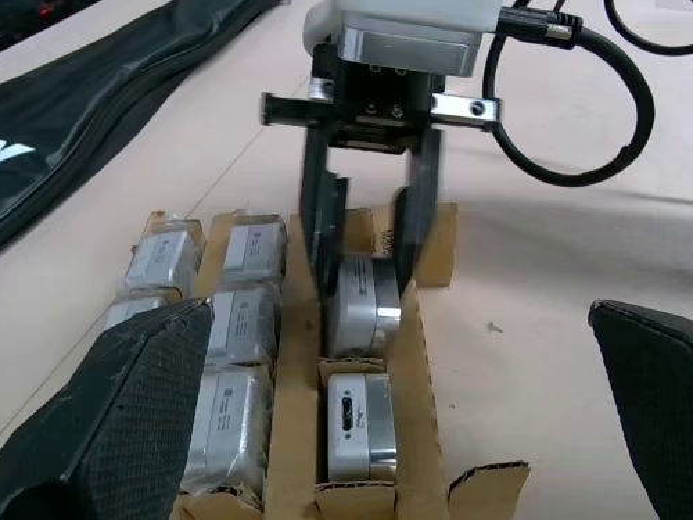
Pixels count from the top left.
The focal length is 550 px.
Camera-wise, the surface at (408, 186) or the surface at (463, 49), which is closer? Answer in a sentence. Of the surface at (463, 49) and the surface at (408, 186), the one nearer the lens is the surface at (463, 49).
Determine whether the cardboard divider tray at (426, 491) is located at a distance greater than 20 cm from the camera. Nope.
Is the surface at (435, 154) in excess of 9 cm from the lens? Yep.
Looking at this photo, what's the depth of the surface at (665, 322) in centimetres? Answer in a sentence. The camera sees the surface at (665, 322) at a depth of 8.0 cm.
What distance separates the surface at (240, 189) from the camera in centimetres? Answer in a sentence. The surface at (240, 189) appears at a camera distance of 38.2 cm.
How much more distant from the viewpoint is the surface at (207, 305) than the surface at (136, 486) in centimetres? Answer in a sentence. In this image, the surface at (207, 305) is behind the surface at (136, 486) by roughly 3.4 cm.
